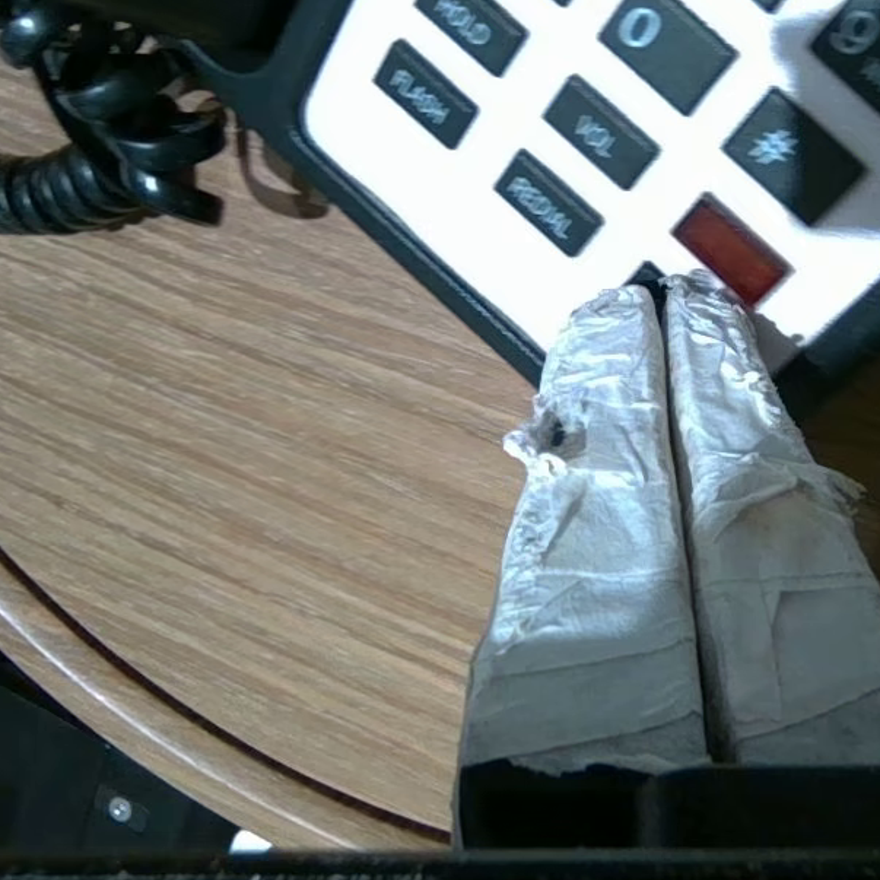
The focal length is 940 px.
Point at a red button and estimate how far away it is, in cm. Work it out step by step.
Pixel: (711, 234)
Edges: (689, 212), (771, 288)
Apparent size = sqrt((771 - 689)^2 + (288 - 212)^2) = 112 px
Physical size ≈ 1.4 cm
Depth = focal length * physical size / apparent size = 940 * 1.4 / 112 = 11.8 cm
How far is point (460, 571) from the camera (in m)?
0.180
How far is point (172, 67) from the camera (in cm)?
13.3
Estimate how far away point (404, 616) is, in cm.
18.9
